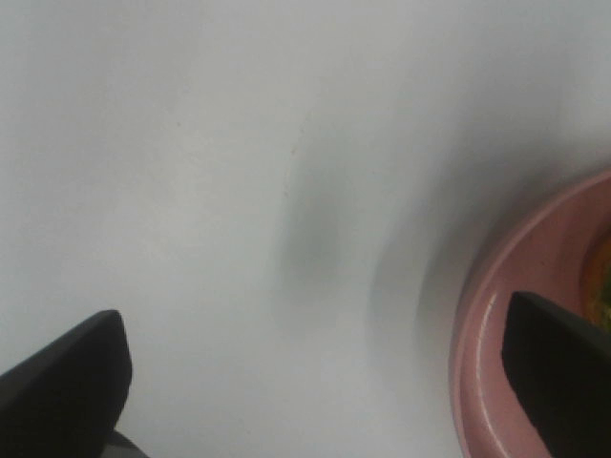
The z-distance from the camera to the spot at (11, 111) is 23.4cm.
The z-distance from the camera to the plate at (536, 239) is 23.3cm.
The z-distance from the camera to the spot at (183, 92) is 23.4cm.
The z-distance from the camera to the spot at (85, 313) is 10.1cm.
